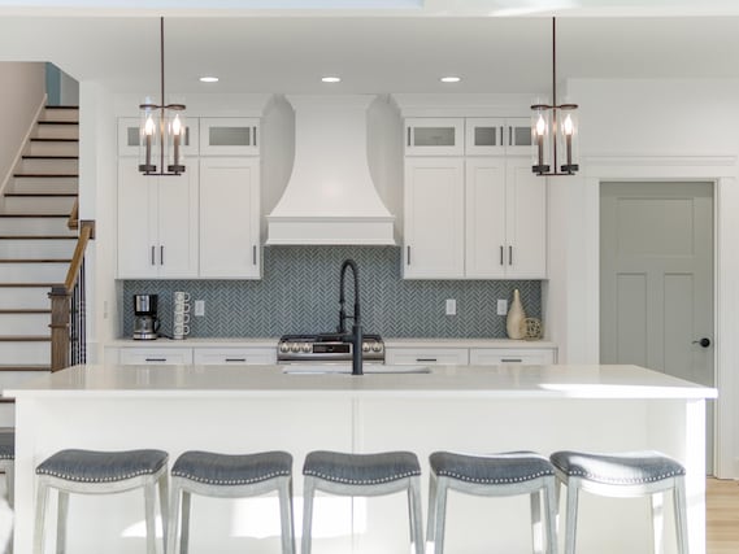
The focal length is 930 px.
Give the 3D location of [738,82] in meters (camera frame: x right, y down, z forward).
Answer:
(2.52, -1.33, 6.38)

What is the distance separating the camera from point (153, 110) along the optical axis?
4.43 meters

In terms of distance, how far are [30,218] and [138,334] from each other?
179cm

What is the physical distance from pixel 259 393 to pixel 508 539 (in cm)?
132

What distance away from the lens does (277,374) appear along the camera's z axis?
4.34 meters

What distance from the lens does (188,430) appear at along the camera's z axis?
4061 millimetres

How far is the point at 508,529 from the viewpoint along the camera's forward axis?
13.5 ft

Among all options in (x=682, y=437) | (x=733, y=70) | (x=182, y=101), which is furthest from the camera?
(x=733, y=70)

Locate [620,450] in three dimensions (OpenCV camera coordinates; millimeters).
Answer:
(1127, 783, 4185)

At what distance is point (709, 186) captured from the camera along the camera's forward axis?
654 cm

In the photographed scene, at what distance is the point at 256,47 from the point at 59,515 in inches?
114

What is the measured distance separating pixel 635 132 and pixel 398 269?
202 cm

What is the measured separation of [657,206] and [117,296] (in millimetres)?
4008

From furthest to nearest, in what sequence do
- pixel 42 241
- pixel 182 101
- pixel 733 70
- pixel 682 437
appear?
pixel 42 241 → pixel 733 70 → pixel 182 101 → pixel 682 437

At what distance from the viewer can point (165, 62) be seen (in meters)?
5.75

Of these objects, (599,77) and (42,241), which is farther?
(42,241)

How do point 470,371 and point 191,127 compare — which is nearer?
point 470,371

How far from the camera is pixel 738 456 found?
6.34 m

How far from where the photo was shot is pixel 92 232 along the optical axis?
21.1 ft

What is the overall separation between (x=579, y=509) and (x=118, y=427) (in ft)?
6.82

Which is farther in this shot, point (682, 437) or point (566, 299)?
point (566, 299)

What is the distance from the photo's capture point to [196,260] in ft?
22.2

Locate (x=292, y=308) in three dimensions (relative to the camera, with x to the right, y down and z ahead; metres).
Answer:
(-0.59, 0.24, 7.16)
